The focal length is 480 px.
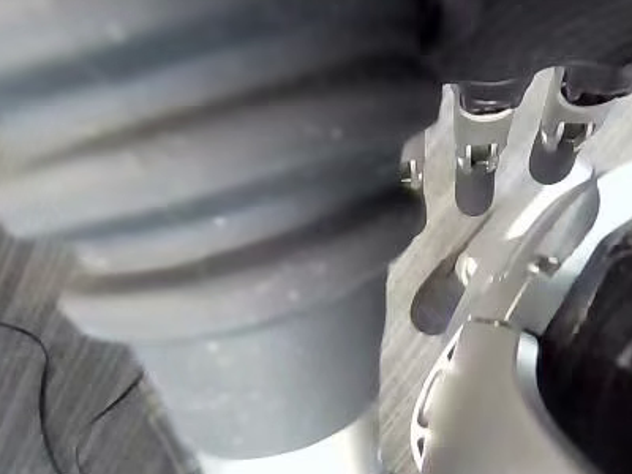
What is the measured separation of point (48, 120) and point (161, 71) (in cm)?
1.2

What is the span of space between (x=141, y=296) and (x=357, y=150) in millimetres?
29

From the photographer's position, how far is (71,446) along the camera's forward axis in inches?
28.56

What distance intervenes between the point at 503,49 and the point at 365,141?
0.187 feet

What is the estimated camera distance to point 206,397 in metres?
0.063

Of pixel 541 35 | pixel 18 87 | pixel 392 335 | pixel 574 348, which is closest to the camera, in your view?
pixel 18 87

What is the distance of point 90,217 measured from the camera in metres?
0.052

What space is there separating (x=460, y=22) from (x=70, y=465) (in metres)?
0.853

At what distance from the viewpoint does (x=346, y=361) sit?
0.065 metres

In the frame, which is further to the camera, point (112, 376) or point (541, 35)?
point (112, 376)

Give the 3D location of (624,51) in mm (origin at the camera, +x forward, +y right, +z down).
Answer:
(112, 72, -43)

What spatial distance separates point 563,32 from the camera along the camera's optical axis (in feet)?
0.320

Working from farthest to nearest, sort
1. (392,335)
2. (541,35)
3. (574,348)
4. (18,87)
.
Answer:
(392,335) > (574,348) > (541,35) > (18,87)

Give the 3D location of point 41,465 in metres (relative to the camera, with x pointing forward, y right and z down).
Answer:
(0.739, -0.424, 0.355)

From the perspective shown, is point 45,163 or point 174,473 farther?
point 174,473

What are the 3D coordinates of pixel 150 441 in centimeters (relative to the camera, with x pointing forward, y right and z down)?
(69.5, -24.3, 30.2)

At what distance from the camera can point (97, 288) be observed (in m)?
0.055

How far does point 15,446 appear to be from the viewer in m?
0.747

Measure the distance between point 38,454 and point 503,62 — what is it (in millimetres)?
873

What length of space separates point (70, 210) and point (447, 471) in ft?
0.267

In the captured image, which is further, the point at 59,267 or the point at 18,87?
the point at 59,267

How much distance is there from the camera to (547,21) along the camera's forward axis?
0.301ft

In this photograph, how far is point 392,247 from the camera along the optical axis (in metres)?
0.061
